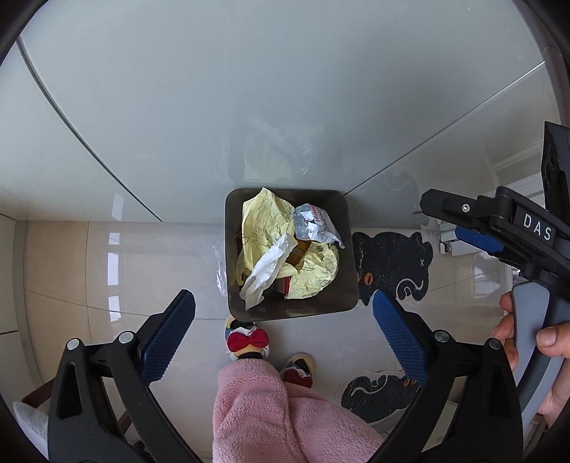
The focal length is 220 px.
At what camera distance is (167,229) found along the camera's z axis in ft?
1.986

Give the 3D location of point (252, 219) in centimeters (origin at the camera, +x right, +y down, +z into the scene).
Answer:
(-5.1, -1.6, 33.9)

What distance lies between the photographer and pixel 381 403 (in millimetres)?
675

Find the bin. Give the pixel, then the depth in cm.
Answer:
(342, 285), 35.0 cm

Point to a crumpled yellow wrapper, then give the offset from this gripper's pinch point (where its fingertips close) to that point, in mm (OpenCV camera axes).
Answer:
[260, 221], offset (-39, -48, 219)

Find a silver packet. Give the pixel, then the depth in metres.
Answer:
(314, 223), 0.327 metres

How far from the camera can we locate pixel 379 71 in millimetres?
115

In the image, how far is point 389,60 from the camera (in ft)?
0.335

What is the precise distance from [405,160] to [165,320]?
299 millimetres

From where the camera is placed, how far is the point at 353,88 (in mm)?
137

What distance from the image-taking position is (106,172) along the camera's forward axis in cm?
23.1

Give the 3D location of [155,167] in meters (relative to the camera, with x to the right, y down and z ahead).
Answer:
(-0.171, -0.082, 0.245)

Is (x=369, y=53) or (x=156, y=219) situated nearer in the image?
(x=369, y=53)

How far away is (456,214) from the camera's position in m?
0.102

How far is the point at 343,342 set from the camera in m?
0.684

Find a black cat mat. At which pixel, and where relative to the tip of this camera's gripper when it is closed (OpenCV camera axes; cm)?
(392,264), offset (43.1, 10.4, 66.9)

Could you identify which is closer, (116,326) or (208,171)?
(208,171)

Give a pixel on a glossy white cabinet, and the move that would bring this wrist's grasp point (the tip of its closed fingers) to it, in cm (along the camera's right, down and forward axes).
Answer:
(249, 89), offset (-2.6, -14.0, 0.9)

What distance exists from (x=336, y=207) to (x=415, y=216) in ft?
1.283

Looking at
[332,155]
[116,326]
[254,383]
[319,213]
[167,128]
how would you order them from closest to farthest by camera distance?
[167,128] → [332,155] → [319,213] → [254,383] → [116,326]

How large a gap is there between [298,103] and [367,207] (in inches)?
14.24

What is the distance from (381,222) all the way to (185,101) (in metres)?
0.646

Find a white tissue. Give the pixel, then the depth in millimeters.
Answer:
[267,267], 313 millimeters
